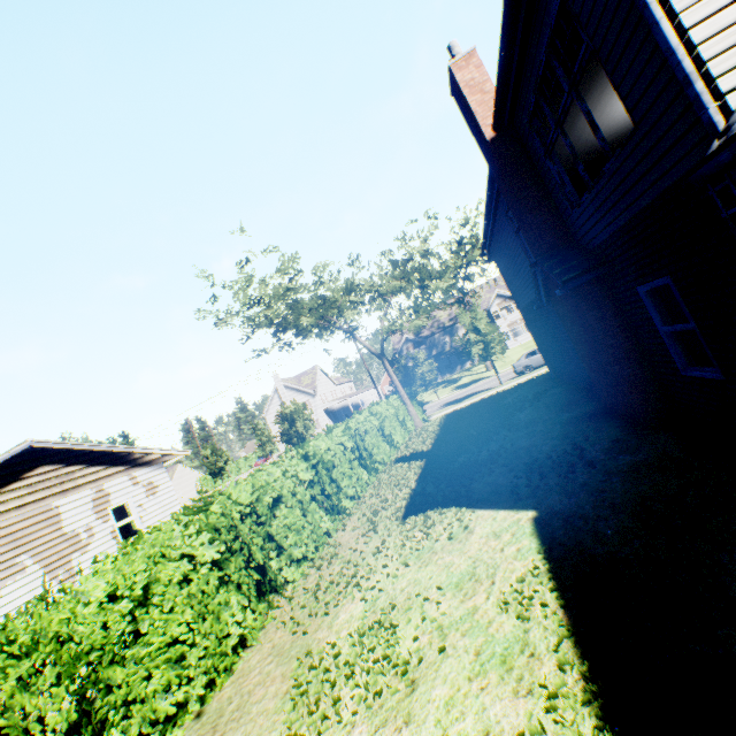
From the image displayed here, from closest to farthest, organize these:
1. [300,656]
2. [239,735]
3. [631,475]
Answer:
[239,735] → [300,656] → [631,475]

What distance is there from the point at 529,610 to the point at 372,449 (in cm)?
1209

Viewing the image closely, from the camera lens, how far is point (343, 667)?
4.55 m

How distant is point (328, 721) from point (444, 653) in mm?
1390

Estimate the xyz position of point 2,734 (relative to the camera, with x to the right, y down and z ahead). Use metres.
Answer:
(-4.33, 4.34, 4.36)

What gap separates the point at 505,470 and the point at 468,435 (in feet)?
19.0

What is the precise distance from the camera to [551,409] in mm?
11320

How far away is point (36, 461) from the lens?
12906 millimetres

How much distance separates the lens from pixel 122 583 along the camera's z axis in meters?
4.76

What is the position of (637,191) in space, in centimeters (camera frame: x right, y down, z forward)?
(359, -235, 490)

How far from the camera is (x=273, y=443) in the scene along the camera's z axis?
4872 cm

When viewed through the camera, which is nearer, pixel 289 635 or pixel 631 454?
pixel 289 635

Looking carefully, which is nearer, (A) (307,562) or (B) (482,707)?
(B) (482,707)

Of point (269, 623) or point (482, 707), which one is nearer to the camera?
point (482, 707)

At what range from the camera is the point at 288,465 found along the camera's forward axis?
31.9 feet

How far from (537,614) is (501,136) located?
8.63 meters

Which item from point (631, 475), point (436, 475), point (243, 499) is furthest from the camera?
point (436, 475)

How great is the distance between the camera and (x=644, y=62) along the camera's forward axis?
381 cm

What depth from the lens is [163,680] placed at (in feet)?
15.4

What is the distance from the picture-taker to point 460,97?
8.37m

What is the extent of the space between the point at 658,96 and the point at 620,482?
4.97 m

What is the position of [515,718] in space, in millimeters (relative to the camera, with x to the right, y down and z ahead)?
(1214, 2877, 3023)

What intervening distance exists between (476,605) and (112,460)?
16.1 metres
